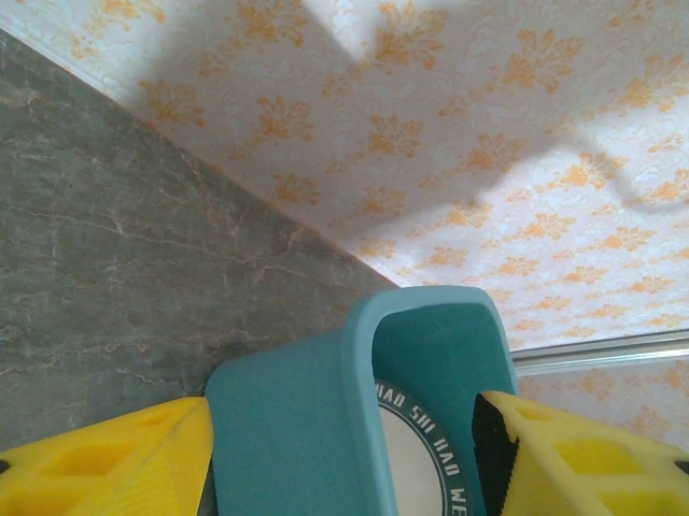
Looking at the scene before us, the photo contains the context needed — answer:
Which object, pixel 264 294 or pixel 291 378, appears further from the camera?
pixel 264 294

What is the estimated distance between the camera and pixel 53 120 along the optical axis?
30.9cm

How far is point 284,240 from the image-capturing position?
463 mm

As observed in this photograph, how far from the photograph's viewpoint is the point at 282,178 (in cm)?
43.0

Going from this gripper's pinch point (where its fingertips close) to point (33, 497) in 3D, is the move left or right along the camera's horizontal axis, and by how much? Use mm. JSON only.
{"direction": "left", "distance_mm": 44}

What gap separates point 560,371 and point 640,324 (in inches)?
6.80

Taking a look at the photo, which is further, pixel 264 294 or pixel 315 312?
pixel 315 312

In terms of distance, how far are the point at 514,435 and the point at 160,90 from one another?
1.187ft

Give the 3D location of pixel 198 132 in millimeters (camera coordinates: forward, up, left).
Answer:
(380, 114, 127)

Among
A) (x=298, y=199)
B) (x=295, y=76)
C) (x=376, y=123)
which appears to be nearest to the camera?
(x=295, y=76)

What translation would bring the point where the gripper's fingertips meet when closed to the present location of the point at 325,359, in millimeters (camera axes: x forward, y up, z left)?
(150, -23, 9)

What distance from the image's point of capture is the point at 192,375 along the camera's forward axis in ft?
1.115

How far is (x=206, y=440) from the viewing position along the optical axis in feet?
0.293

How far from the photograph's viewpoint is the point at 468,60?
0.302m

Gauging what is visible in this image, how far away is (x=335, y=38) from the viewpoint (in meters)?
0.294

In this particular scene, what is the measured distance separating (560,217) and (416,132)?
0.205 meters

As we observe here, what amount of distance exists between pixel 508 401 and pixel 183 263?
324 millimetres

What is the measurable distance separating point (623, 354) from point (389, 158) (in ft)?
2.032

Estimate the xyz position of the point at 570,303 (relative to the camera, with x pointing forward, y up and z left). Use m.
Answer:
(0.641, -0.068, -0.352)

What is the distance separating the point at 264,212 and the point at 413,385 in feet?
0.776

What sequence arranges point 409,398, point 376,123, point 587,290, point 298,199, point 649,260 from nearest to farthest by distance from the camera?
point 376,123, point 409,398, point 298,199, point 649,260, point 587,290

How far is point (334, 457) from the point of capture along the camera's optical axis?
231 mm

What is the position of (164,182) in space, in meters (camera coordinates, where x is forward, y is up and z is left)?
(0.367, 0.067, 0.153)

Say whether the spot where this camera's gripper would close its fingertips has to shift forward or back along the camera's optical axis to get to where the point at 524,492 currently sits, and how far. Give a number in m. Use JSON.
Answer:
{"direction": "back", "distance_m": 0.026}

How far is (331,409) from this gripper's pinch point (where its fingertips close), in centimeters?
15.0

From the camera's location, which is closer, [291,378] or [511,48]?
[291,378]

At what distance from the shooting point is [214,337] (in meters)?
0.365
